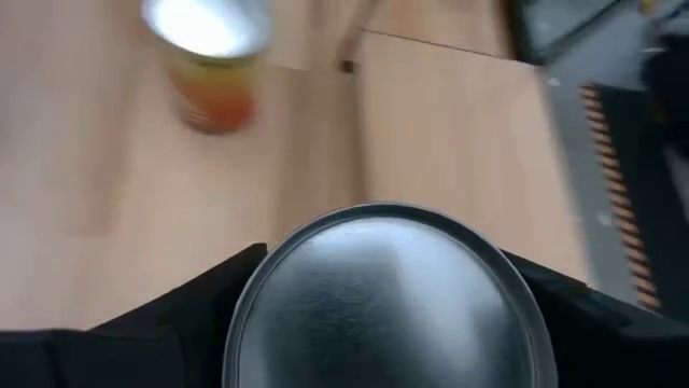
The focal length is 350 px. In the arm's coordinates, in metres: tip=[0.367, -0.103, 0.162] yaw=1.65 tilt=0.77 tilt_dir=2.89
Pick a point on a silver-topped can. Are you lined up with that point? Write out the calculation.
Silver-topped can: at (390, 302)
Spot straight below the gripper: (376, 254)
Error right in the image ≈ -0.008 m, after correcting for the viewing angle (in raw pixels, the point is right of the landing spot)
Error up in the image ≈ -0.016 m
Image right, in the arm's axes = (cos(yaw), sin(yaw)) = (cos(1.65), sin(1.65)) = (-0.079, 0.997)
Image up, in the arm's axes = (-sin(yaw), cos(yaw)) = (-0.997, -0.079)
Move = error right × image right + error up × image up = -0.008 × (-0.079, 0.997) + (-0.016) × (-0.997, -0.079) = (0.017, -0.007) m
Target = tip + move = (0.367, -0.103) + (0.017, -0.007) = (0.384, -0.110) m
Distance to move = √(0.017² + (-0.007)²) = 0.018 m
Lined up (within 0.02 m)? 0.018 < 0.02, so yes
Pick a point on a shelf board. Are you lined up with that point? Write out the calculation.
Shelf board: at (452, 141)
Spot straight below the gripper: (376, 254)
Error right in the image ≈ 0.119 m
Error up in the image ≈ 0.122 m
Image right, in the arm's axes = (cos(yaw), sin(yaw)) = (cos(1.65), sin(1.65)) = (-0.079, 0.997)
Image up, in the arm's axes = (-sin(yaw), cos(yaw)) = (-0.997, -0.079)
Move = error right × image right + error up × image up = 0.119 × (-0.079, 0.997) + 0.122 × (-0.997, -0.079) = (-0.131, 0.109) m
Target = tip + move = (0.367, -0.103) + (-0.131, 0.109) = (0.236, 0.006) m
Distance to move = √((-0.131)² + 0.109²) = 0.170 m
Lined up (within 0.02 m)? 0.170 ≥ 0.02, so no
